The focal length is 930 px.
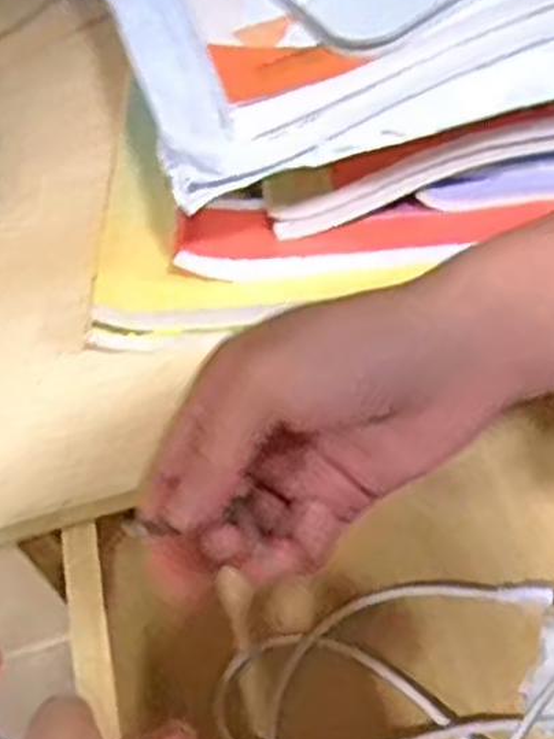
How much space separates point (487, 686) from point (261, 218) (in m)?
0.254

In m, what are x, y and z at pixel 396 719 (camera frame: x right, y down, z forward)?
(0.059, 0.171, 0.463)

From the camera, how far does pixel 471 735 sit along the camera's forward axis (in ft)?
1.446

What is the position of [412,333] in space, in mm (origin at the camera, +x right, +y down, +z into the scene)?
(41, -11, 280)

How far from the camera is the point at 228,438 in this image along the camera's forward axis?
11.37 inches

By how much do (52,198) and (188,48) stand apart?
12.4 cm

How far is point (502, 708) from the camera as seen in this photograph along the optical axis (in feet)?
1.486

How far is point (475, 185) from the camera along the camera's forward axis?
1.315ft

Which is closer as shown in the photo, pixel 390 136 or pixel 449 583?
pixel 390 136

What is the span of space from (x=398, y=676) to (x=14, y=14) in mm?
468

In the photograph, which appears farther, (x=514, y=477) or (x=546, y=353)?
(x=514, y=477)

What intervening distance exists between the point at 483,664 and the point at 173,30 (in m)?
0.336

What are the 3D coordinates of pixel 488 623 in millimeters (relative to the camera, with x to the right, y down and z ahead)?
(108, 128, 472)

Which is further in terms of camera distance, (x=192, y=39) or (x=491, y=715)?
(x=491, y=715)

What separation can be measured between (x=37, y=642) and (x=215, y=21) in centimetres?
32.8

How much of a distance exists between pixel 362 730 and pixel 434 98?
30.8cm

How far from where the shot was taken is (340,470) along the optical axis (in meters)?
0.326

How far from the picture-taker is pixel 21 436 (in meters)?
0.411

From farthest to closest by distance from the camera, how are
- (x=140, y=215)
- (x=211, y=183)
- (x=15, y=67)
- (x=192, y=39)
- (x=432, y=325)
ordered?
(x=15, y=67) → (x=140, y=215) → (x=192, y=39) → (x=211, y=183) → (x=432, y=325)

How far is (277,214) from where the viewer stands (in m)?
0.403

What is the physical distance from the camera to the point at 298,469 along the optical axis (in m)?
0.328

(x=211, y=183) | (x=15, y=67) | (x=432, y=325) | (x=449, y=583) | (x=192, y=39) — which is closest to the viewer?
(x=432, y=325)

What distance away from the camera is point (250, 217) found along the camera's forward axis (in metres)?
0.407
